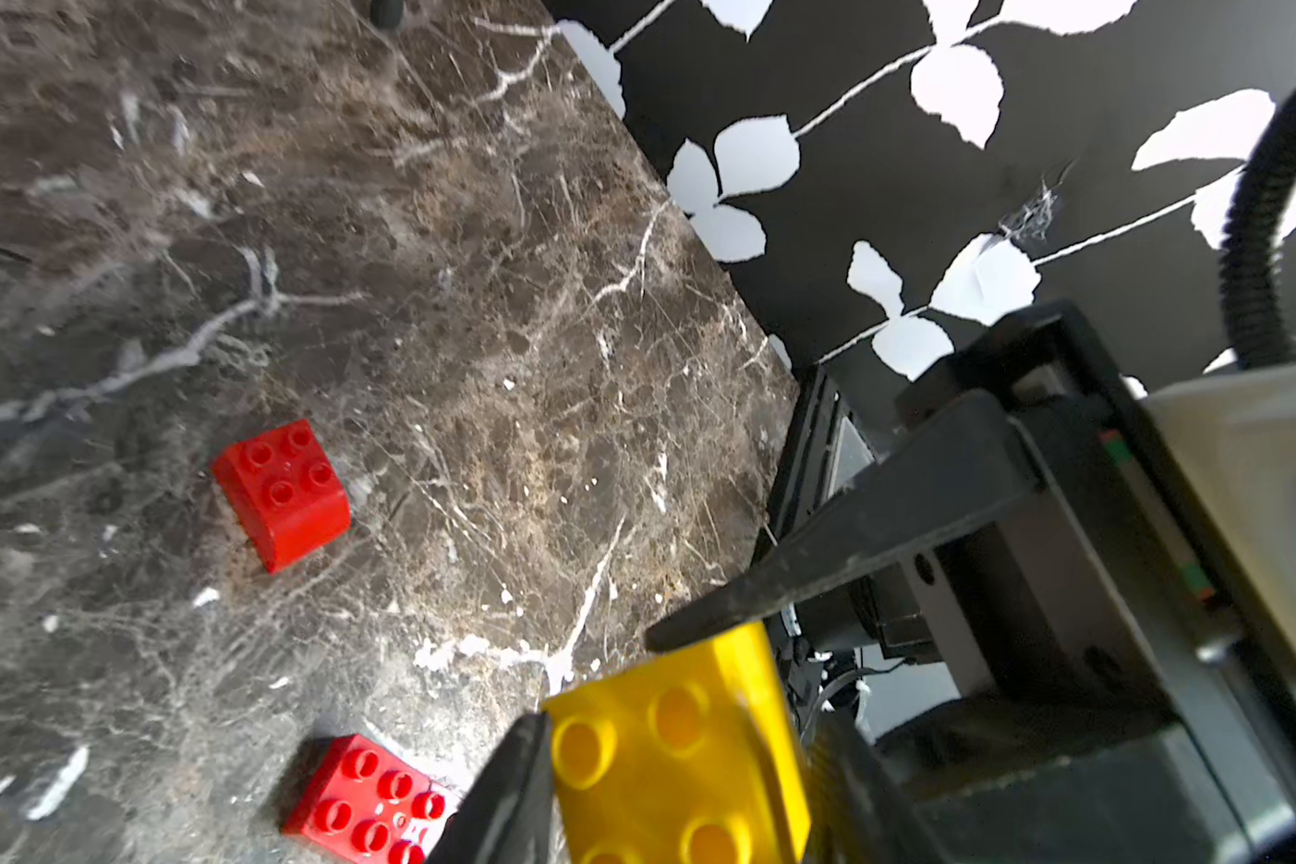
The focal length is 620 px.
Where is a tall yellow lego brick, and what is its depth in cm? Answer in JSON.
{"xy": [680, 788], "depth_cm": 8.8}
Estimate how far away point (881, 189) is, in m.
0.64
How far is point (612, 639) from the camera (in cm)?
36.4
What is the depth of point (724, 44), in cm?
61.2
